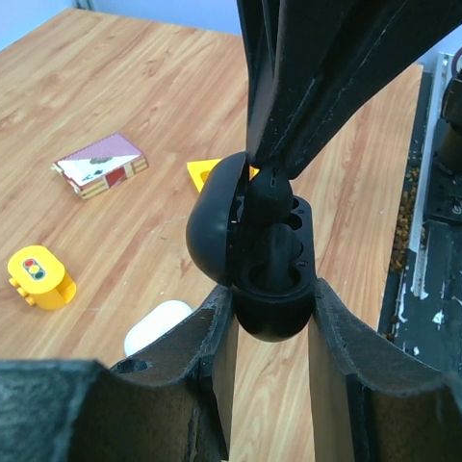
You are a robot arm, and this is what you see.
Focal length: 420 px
range to the yellow toy block seen at (42, 283) (centimeters): 37.9
the yellow toy block seen at (42, 283) longest dimension (centimeters): 6.8
